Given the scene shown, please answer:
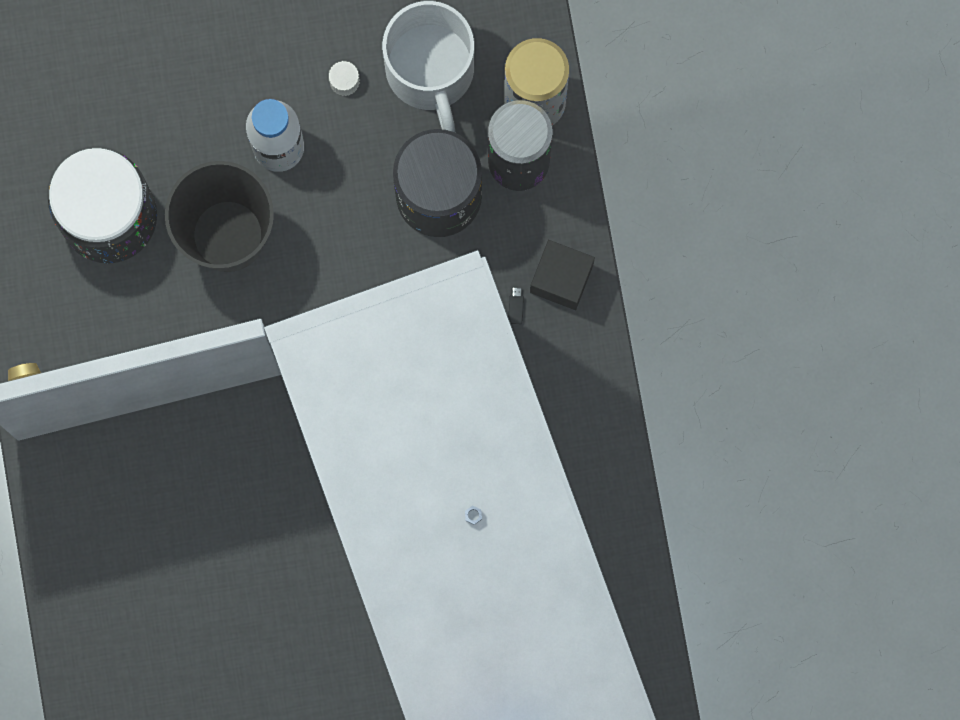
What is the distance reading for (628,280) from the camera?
3.996 m

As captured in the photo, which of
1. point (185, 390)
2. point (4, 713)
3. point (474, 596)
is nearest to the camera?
point (474, 596)

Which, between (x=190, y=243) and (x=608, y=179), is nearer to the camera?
(x=190, y=243)

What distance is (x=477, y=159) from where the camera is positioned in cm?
298.4

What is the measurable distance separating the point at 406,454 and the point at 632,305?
1203 mm

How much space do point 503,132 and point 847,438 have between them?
3.666 feet

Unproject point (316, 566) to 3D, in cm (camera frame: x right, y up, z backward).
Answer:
(-13.9, -17.5, -304.7)

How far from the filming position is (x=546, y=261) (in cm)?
303.9

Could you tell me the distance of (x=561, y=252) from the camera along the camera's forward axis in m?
3.040

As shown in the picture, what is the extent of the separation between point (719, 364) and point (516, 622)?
4.011 ft

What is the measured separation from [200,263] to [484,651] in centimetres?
42.6

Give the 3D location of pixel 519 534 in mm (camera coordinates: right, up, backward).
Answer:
(31, -137, -2810)

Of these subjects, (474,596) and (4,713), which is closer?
(474,596)

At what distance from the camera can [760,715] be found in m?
3.931

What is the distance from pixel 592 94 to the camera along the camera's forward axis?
4025 millimetres

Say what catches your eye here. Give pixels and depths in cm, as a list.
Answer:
- cap [344,78]: 308.0 cm

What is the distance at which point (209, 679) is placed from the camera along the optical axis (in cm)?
303.4

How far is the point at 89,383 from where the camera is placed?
2848 millimetres
